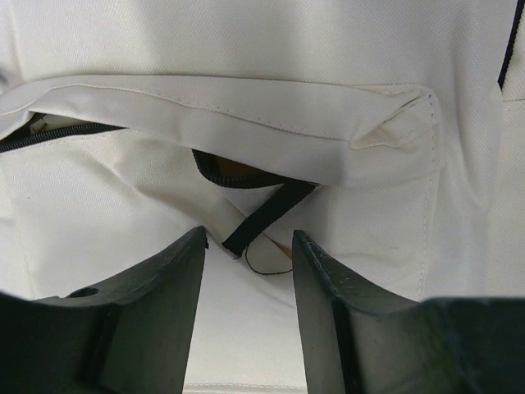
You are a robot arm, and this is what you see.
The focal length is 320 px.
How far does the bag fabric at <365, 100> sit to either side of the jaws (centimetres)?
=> 5 right
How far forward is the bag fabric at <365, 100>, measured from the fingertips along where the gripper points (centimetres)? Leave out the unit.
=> 4
